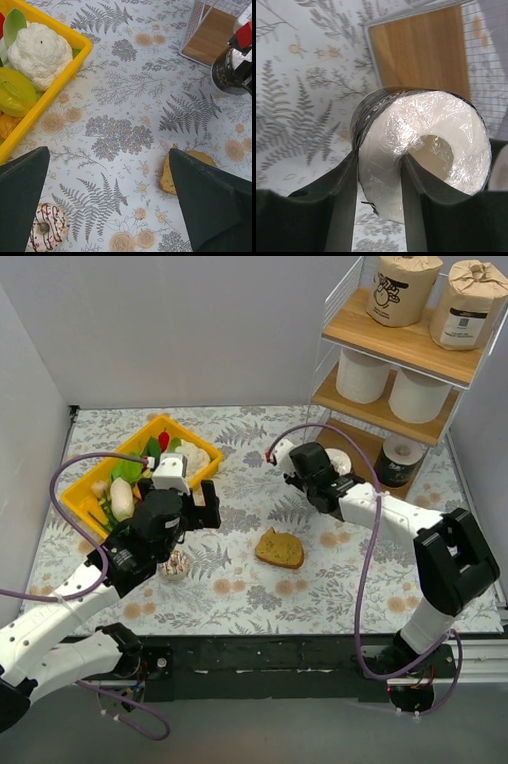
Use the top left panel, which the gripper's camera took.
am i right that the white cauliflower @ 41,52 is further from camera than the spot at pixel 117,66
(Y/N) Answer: N.
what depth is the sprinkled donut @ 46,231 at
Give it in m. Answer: 0.284 m.
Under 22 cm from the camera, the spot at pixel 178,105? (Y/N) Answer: N.
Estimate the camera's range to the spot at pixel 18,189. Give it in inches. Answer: 3.9 in.
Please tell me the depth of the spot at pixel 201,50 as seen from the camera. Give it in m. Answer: 0.495 m.
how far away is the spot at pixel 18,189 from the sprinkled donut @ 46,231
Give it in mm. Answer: 228 mm.
